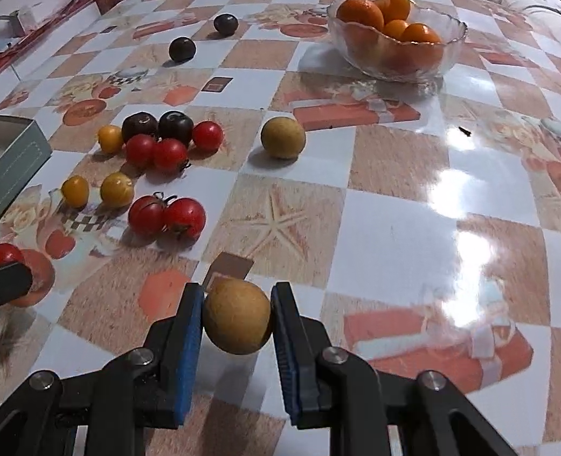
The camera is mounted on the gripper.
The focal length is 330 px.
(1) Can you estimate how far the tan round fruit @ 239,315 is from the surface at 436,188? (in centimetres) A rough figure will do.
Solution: 14 cm
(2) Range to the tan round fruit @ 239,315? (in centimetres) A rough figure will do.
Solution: 10 cm
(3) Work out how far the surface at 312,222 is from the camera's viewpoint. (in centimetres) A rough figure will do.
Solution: 18 cm
